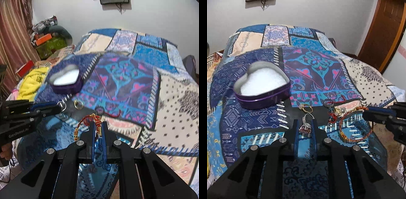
- closer to camera (the patchwork bedspread located at x=317, y=66 vs the pink stone located at x=305, y=128): pink stone
- the beaded trinket located at x=335, y=114-the purple heart-shaped tin located at x=262, y=87 closer to camera: purple heart-shaped tin
- sensor-to-point at x=349, y=133 distance (centimeters): 14.7
- distance camera to the point at x=287, y=42 (centimeters): 48.4
- shallower of the point at x=293, y=130 and the point at x=309, y=55: point at x=293, y=130
- distance from camera to the point at x=320, y=71 (centimeters): 23.4
- viewer distance to the point at x=334, y=90 (centimeters): 22.0
